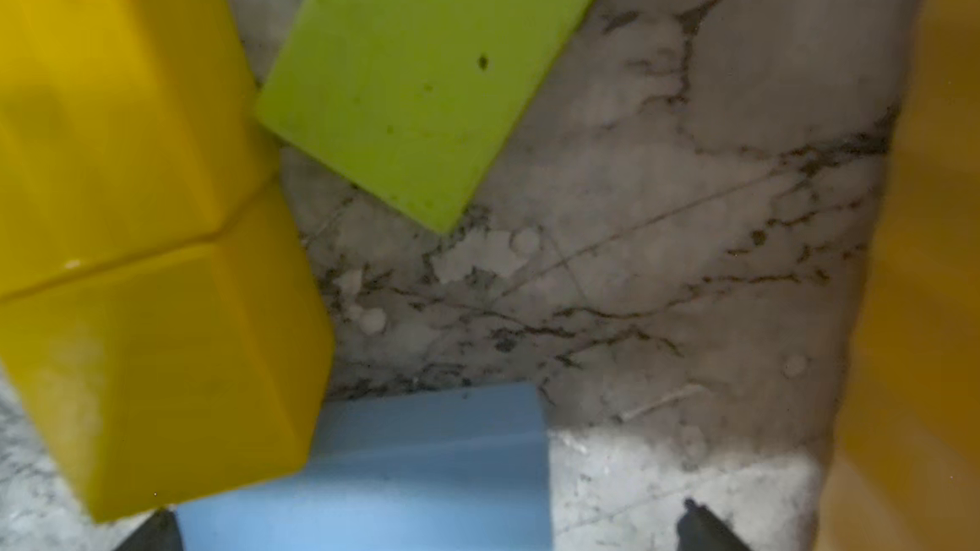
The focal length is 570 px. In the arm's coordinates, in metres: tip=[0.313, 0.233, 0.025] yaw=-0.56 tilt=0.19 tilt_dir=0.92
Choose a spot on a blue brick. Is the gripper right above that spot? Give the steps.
Blue brick: at (372, 504)
Where the gripper would land: (437, 548)
Offset right in the picture: about -0.011 m
Offset up in the picture: about 0.010 m
Picture right, in the arm's axes = (cos(yaw), sin(yaw)) = (cos(-0.56), sin(-0.56)) = (0.847, -0.531)
Picture up, in the arm's axes = (-sin(yaw), cos(yaw)) = (0.531, 0.847)
Move = offset right * picture right + offset up * picture up = -0.011 * (0.847, -0.531) + 0.010 * (0.531, 0.847) = (-0.004, 0.014) m
Goal = tip + move = (0.313, 0.233) + (-0.004, 0.014) = (0.309, 0.247) m
Distance to move = sqrt((-0.004)^2 + 0.014^2) = 0.015 m
Lined up (within 0.02 m)? 0.015 < 0.02, so yes
